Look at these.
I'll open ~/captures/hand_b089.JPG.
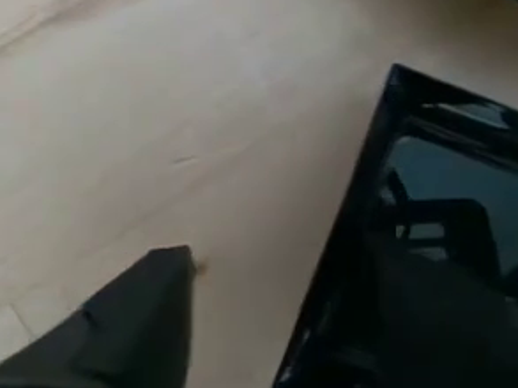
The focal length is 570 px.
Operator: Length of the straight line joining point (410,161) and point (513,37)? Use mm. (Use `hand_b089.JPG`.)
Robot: about 37 millimetres
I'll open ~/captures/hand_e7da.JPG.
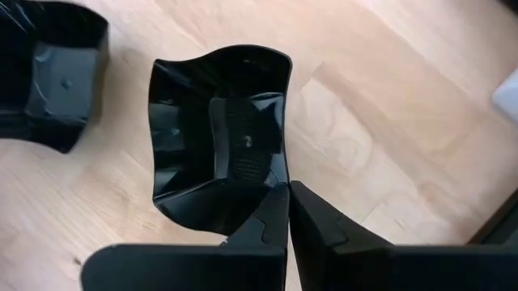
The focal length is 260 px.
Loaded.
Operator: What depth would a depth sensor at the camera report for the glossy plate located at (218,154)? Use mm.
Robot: about 135 millimetres
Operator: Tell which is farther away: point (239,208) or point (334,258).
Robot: point (239,208)
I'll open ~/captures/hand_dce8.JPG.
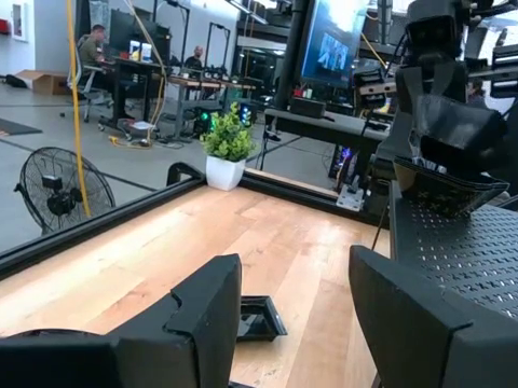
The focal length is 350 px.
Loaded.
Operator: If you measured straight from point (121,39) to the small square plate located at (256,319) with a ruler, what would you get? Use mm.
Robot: about 4182 millimetres
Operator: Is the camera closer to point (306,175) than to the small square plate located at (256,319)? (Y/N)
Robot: N
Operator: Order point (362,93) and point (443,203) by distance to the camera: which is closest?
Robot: point (443,203)
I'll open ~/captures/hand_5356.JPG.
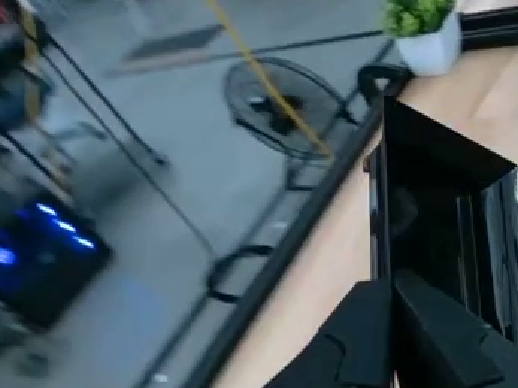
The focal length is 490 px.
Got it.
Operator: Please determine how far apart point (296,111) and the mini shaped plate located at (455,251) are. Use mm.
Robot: about 1806 millimetres
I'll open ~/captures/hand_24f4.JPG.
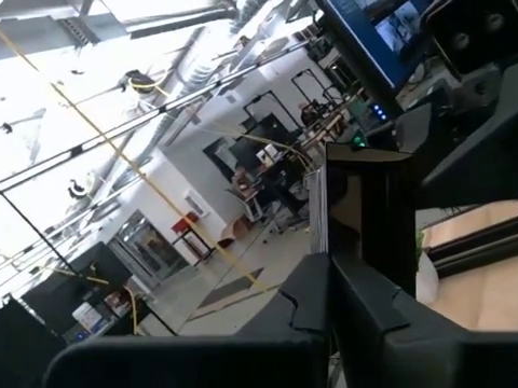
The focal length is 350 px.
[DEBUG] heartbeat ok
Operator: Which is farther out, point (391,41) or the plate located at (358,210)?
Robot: point (391,41)
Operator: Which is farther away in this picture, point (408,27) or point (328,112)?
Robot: point (328,112)
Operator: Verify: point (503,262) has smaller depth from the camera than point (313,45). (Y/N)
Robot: Y
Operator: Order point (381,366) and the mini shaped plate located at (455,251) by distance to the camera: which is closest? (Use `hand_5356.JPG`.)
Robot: point (381,366)
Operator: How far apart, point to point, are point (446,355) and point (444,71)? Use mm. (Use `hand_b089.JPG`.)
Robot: about 66 millimetres
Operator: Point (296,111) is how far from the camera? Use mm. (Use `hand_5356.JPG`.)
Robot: about 1899 millimetres
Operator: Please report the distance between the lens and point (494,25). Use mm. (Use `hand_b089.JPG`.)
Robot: about 121 millimetres
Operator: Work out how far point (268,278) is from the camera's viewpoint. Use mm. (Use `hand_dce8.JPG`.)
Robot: about 467 millimetres
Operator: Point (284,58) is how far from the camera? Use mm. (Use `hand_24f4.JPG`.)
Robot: about 5331 millimetres
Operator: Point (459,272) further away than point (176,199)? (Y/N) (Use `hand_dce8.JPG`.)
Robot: N
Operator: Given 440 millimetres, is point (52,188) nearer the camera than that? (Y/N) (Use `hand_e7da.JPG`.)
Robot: Y
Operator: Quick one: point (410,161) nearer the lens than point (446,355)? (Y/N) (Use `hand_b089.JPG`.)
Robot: N
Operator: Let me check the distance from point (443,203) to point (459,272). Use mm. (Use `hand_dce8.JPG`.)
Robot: about 111 millimetres
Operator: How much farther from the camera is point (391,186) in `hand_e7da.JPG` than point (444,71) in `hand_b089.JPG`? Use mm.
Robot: 58 millimetres
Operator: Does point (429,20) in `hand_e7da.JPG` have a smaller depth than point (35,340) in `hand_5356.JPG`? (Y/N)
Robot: Y
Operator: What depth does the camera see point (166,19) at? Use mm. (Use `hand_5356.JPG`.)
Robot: about 5647 millimetres
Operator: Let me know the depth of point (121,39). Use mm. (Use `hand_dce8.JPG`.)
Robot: about 3820 millimetres
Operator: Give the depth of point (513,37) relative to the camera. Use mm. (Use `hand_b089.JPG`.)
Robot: about 121 millimetres
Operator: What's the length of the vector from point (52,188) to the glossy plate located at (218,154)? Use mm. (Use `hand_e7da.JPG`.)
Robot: about 139 millimetres
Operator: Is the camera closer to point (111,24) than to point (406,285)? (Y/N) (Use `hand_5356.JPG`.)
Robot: N
